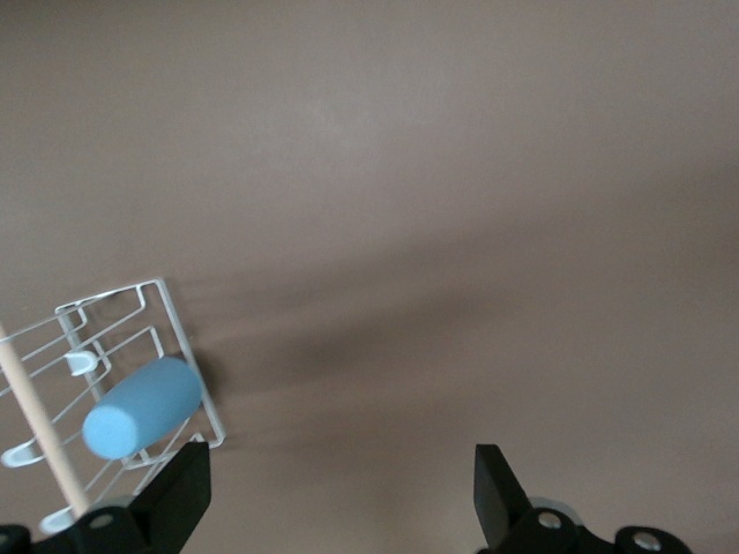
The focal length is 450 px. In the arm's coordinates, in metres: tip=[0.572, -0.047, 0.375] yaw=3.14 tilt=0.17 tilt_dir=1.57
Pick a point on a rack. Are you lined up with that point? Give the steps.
Rack: at (173, 326)
Where the gripper would land: (363, 253)
Offset right in the image: about -0.234 m
Offset up in the image: about -0.082 m
Image right, in the arm's axes = (cos(yaw), sin(yaw)) = (cos(3.14), sin(3.14)) = (-1.000, 0.002)
Image up, in the arm's axes = (-sin(yaw), cos(yaw)) = (-0.002, -1.000)
Move = offset right * image right + offset up * image up = -0.234 * (-1.000, 0.002) + (-0.082) * (-0.002, -1.000) = (0.234, 0.082) m
Target = tip + move = (0.572, -0.047) + (0.234, 0.082) = (0.806, 0.035) m
Distance to move = sqrt(0.234^2 + 0.082^2) = 0.248 m
Lined up (within 0.02 m)? 0.248 >= 0.02, so no
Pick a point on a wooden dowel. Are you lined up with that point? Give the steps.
Wooden dowel: at (40, 421)
Where the gripper would land: (363, 253)
Offset right in the image: about -0.282 m
Offset up in the image: about -0.108 m
Image right, in the arm's axes = (cos(yaw), sin(yaw)) = (cos(3.14), sin(3.14)) = (-1.000, 0.002)
Image up, in the arm's axes = (-sin(yaw), cos(yaw)) = (-0.002, -1.000)
Move = offset right * image right + offset up * image up = -0.282 * (-1.000, 0.002) + (-0.108) * (-0.002, -1.000) = (0.282, 0.107) m
Target = tip + move = (0.572, -0.047) + (0.282, 0.107) = (0.854, 0.060) m
Distance to move = sqrt(0.282^2 + 0.107^2) = 0.302 m
Lined up (within 0.02 m)? 0.302 >= 0.02, so no
